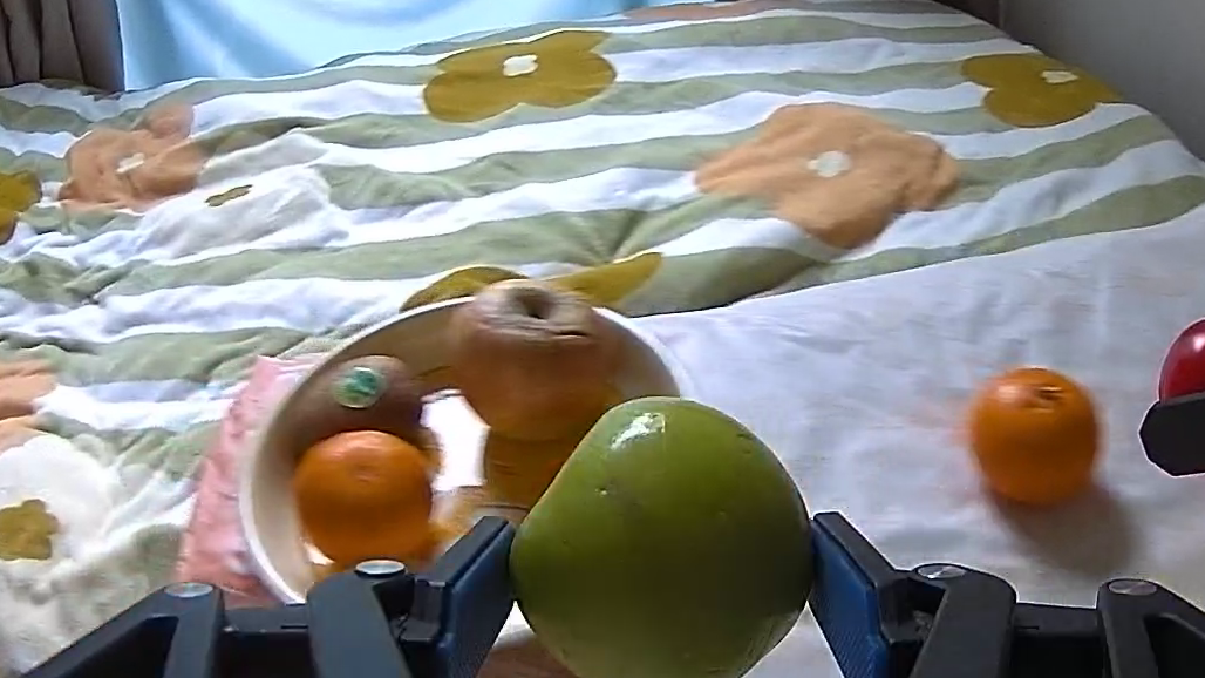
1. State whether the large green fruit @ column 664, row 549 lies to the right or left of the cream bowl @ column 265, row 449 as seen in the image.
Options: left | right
right
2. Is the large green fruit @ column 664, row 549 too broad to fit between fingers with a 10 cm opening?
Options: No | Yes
No
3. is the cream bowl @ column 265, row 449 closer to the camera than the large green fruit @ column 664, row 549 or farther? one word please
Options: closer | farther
farther
